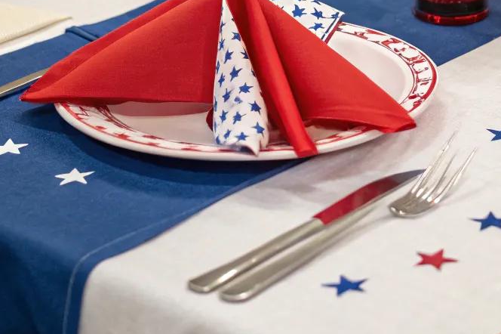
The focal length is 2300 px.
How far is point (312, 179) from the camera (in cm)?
146.6
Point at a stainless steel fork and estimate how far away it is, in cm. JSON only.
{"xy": [335, 230], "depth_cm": 138.4}
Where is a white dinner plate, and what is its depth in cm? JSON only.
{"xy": [195, 127], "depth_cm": 153.4}
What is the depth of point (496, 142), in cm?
151.7
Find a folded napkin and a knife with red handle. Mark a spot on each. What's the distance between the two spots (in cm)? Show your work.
Folded napkin: at (228, 66), depth ≈ 151.7 cm
Knife with red handle: at (300, 232), depth ≈ 138.2 cm
Gap in the image plane ≈ 10.1 cm
Depth gap = 151.7 − 138.2 = 13.5 cm
Distance = √(gap in the image plane² + depth gap²) = √(10.1² + 13.5²) = 16.9 cm
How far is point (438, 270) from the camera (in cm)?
135.7
